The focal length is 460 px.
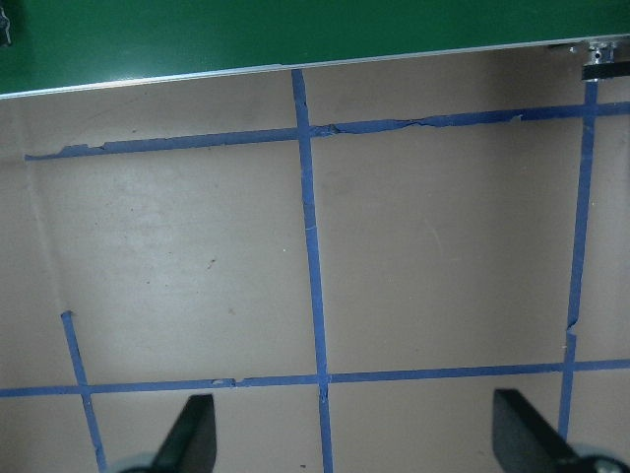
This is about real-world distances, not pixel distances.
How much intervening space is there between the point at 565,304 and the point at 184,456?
1.358 ft

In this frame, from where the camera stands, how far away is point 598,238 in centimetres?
41.1

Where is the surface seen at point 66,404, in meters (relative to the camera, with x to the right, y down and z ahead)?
(-0.265, 0.178, 0.483)

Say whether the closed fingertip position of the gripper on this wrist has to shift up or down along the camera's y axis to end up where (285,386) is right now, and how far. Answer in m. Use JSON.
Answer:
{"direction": "down", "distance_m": 0.095}

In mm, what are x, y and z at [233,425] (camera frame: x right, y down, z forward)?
(-88, 198, 482)

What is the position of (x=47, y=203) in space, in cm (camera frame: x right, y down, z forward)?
(-24.8, -3.0, 42.1)

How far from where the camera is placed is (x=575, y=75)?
0.373 m

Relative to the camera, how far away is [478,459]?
0.482 m

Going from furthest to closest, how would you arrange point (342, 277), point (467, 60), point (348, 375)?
1. point (348, 375)
2. point (342, 277)
3. point (467, 60)

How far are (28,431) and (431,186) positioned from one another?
0.496 m

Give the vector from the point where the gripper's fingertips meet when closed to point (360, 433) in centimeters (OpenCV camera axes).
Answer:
(3.4, 14.8, 31.8)

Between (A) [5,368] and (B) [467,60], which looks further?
(A) [5,368]

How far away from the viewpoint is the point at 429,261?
1.388ft

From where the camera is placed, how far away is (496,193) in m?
0.403

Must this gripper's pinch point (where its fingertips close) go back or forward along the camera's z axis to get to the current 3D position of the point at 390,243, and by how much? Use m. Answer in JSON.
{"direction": "forward", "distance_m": 0.260}

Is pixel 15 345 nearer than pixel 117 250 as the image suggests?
No

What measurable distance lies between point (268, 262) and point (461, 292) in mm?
183

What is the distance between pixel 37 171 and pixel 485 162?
0.399m

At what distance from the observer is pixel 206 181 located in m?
0.410

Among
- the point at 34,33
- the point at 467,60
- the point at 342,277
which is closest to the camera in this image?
the point at 34,33

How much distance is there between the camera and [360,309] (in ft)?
1.441

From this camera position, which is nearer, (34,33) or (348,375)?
(34,33)

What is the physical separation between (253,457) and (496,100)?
1.405ft

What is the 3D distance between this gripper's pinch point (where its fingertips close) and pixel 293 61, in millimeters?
231

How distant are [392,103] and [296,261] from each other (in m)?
0.164

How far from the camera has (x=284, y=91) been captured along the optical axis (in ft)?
1.264

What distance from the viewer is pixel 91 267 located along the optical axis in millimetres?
438
